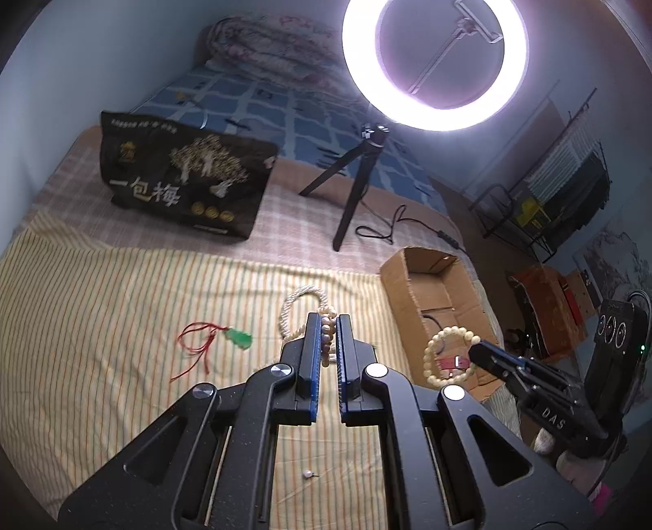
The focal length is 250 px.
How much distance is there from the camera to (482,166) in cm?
180.6

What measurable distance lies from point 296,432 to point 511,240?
105.13 inches

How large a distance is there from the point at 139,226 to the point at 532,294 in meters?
1.994

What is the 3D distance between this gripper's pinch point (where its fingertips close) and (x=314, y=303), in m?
0.199

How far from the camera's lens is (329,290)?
34.7cm

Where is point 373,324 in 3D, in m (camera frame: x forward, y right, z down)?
(0.346, 0.068, 0.095)

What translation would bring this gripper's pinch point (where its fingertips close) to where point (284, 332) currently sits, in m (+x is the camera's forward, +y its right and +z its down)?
(0.150, -0.048, 0.052)

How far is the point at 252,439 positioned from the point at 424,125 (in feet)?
1.209

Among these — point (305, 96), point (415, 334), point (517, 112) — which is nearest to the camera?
point (415, 334)

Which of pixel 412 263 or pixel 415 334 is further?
pixel 412 263

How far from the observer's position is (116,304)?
203mm

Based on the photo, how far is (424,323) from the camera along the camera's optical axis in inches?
11.89

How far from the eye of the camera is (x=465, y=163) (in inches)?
70.77

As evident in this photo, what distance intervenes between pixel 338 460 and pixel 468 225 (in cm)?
188.1

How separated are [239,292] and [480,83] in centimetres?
42.0

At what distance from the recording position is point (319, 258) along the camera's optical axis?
37.9 cm

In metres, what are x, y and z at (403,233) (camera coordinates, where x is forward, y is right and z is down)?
(0.524, 0.166, -0.052)

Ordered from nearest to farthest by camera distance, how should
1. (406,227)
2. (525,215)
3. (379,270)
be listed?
(379,270) → (406,227) → (525,215)

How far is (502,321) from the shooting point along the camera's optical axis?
116.3cm

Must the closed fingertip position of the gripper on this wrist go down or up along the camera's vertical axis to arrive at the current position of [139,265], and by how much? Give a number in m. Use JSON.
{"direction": "up", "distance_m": 0.026}

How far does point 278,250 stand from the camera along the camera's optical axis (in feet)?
1.164

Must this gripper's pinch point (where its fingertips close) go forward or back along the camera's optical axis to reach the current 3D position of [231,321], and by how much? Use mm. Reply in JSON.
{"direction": "forward", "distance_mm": 133}

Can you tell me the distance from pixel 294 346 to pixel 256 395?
0.106 ft

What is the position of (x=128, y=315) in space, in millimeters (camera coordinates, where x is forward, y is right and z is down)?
(206, -215, 63)

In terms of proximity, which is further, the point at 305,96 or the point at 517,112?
the point at 517,112

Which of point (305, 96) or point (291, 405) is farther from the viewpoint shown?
point (305, 96)

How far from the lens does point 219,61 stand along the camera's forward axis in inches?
27.42
